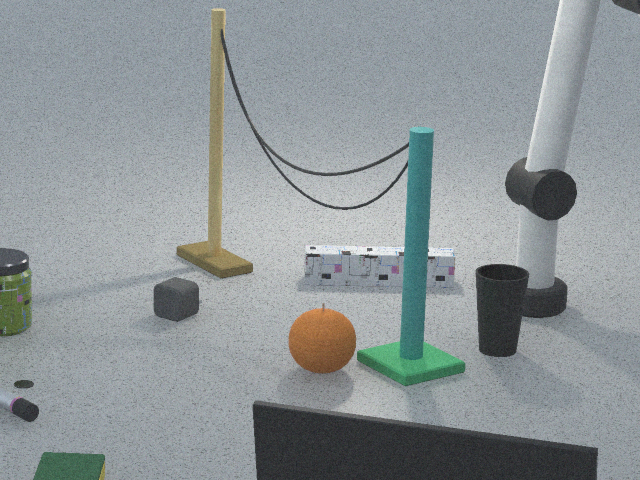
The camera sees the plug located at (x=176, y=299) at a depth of 2.69 metres.
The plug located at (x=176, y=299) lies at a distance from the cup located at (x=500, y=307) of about 0.41 metres.
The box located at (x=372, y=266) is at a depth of 2.85 metres.
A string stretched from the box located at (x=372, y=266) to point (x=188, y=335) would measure 0.31 metres.
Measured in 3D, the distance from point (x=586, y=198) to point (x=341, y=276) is 0.59 metres.
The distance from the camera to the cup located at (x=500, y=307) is 2.59 metres.
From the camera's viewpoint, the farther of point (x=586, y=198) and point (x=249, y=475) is point (x=586, y=198).
